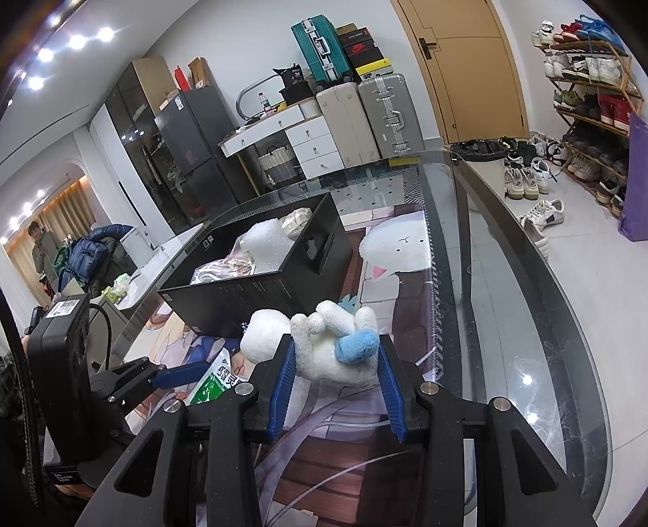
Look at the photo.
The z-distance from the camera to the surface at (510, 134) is 161.2 centimeters.
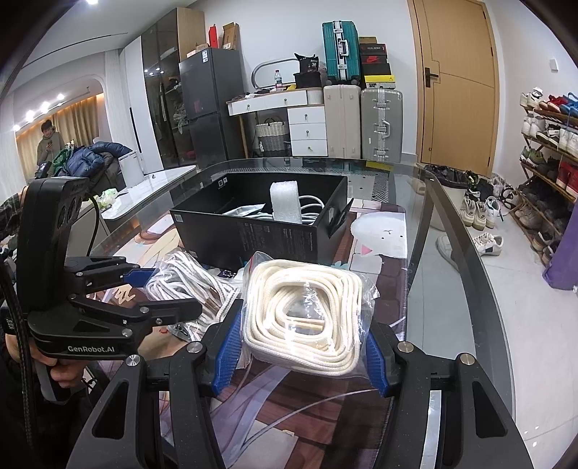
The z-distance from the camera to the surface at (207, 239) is 22.2 centimeters.
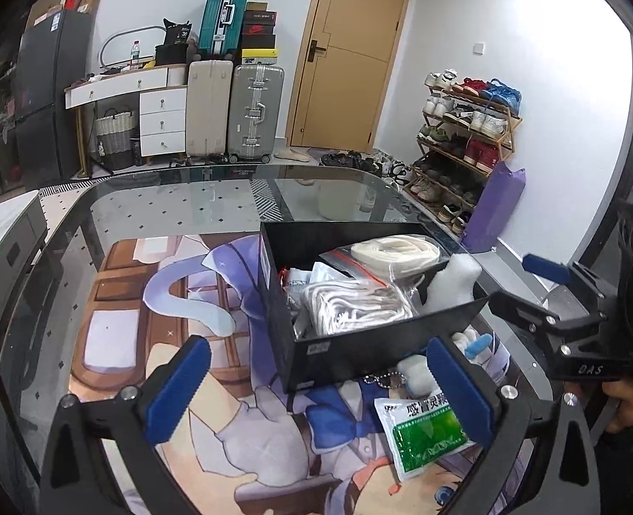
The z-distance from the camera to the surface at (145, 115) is 127.9 centimeters.
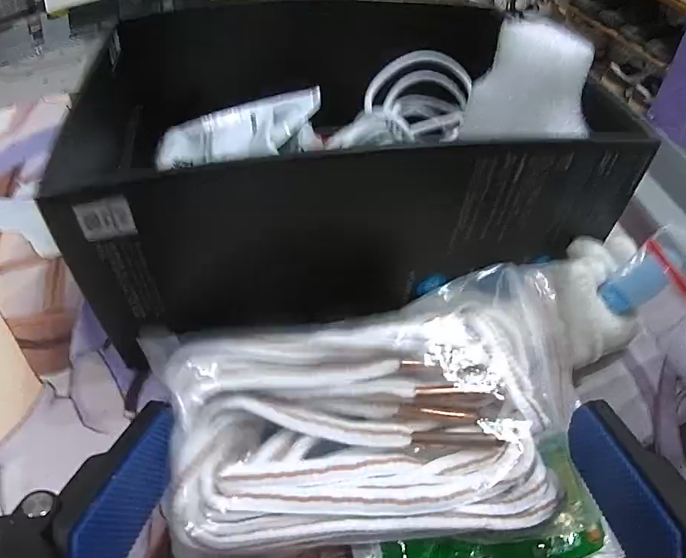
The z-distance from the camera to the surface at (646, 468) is 7.1 centimeters.
